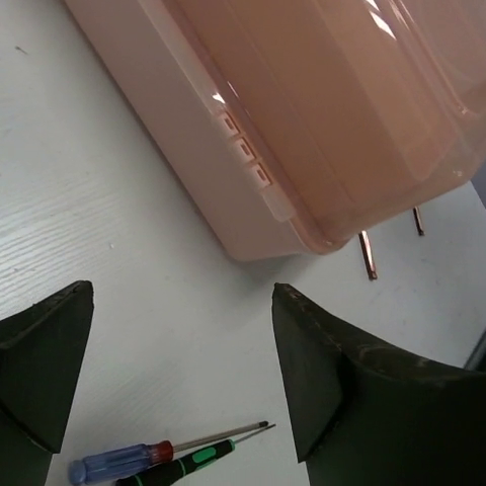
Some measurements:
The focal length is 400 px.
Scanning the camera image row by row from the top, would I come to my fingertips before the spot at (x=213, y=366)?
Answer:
Yes
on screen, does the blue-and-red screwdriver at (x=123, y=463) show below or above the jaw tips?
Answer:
Below
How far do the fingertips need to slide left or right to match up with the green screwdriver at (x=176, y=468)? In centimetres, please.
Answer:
Left by 0.8 centimeters
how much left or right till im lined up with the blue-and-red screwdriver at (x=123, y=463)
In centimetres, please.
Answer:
Left by 4.3 centimeters
